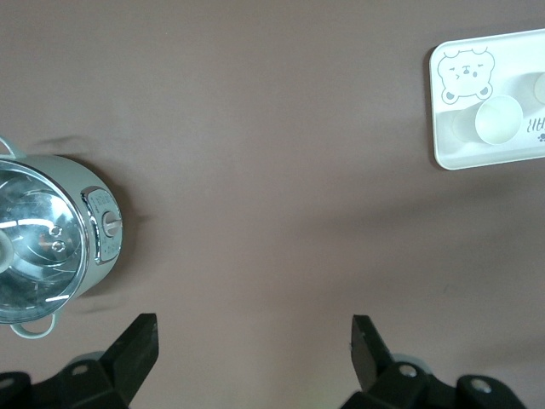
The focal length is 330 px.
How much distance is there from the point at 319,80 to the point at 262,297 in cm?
41.3

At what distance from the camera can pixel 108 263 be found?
0.53m

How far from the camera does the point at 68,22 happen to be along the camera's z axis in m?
0.55

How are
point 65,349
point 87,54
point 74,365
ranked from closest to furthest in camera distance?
point 74,365 → point 87,54 → point 65,349

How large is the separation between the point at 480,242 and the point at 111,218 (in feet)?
2.19

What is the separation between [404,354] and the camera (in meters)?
0.66

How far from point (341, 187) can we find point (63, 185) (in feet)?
1.46

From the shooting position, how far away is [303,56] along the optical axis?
56.9cm

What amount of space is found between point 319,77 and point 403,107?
0.16 metres

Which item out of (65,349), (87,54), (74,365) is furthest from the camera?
(65,349)

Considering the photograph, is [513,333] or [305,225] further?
[513,333]

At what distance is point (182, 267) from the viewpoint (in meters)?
0.62

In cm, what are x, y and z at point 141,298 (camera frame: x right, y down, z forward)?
(-25.5, 17.2, 62.7)

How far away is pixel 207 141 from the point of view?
58.6cm

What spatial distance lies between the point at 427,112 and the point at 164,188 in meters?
0.49

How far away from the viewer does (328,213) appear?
61.4 cm

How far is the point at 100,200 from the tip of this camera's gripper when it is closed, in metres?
0.44

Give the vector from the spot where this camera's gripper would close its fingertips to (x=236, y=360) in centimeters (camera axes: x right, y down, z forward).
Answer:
(-6.7, 24.1, 48.9)

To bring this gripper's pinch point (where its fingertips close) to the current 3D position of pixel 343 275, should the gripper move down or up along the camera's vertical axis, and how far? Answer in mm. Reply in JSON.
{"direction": "down", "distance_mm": 67}

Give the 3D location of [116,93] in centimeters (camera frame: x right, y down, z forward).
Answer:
(-27.5, -19.9, 56.7)

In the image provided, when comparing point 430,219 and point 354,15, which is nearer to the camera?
point 354,15

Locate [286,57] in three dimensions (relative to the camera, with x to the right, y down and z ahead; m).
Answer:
(0.020, -0.260, 0.568)

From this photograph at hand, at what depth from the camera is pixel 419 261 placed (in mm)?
635

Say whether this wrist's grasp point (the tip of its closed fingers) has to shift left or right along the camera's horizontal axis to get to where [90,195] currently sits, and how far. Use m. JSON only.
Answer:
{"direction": "left", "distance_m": 0.270}

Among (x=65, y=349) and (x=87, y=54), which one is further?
(x=65, y=349)

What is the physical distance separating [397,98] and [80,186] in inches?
21.45

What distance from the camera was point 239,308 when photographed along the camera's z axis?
63.7 centimetres
